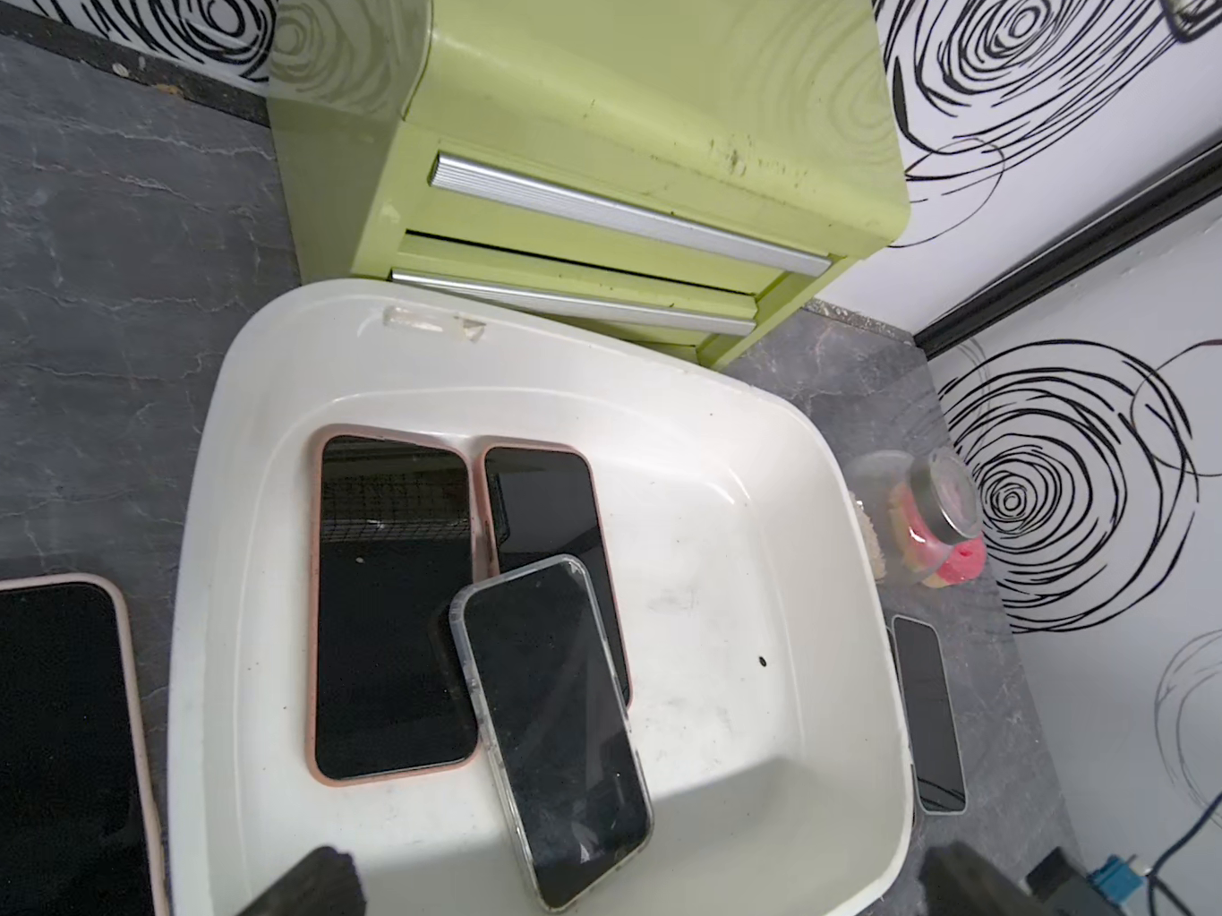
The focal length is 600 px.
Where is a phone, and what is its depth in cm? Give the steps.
Position in the image: (525, 622)
Edge pixels: (488, 753), (626, 714)
Span in pixels = sqrt((626 - 488)^2 + (753 - 714)^2) = 143 px
Actual span: about 7.6 cm
Depth = focal length * actual span / span in pixels = 600 * 7.6 / 143 = 31.9 cm
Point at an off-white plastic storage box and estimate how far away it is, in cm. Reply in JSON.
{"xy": [764, 705], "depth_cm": 40.6}
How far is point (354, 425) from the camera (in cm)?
29.3
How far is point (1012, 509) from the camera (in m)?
0.714
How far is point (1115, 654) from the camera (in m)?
0.633
